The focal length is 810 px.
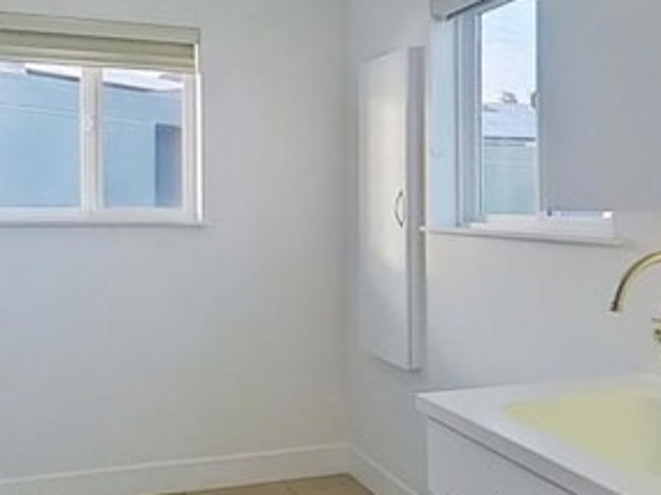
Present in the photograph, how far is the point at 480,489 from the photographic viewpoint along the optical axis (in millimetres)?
1432

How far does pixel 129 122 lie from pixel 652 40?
273cm

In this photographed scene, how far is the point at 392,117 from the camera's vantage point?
10.6 ft

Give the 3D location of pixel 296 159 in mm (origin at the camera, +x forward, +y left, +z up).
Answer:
(3847, 154, 414)

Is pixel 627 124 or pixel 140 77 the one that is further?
pixel 140 77

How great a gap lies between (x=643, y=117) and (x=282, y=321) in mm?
2594

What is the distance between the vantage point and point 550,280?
2322 millimetres

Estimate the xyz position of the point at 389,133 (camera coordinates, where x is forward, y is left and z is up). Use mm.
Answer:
(3256, -241, 455)

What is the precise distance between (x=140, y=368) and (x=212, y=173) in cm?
93

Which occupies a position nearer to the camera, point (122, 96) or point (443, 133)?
point (443, 133)

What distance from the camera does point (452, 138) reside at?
3.05 meters

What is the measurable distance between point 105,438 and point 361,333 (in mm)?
1217

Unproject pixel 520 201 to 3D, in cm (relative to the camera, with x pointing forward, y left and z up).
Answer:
(276, -65, 16)

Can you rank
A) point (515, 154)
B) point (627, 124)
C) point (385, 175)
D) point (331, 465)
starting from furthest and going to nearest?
point (331, 465) → point (385, 175) → point (515, 154) → point (627, 124)

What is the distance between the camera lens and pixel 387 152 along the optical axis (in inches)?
129

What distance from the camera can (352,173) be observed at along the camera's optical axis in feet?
12.7

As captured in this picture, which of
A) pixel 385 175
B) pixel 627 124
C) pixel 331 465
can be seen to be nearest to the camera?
pixel 627 124

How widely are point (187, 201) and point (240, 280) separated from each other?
440mm

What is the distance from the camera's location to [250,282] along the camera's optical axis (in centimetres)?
380

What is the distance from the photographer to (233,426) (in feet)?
12.5

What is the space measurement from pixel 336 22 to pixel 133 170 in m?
1.17

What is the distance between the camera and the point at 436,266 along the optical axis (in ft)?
9.84

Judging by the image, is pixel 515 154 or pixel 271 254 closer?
pixel 515 154
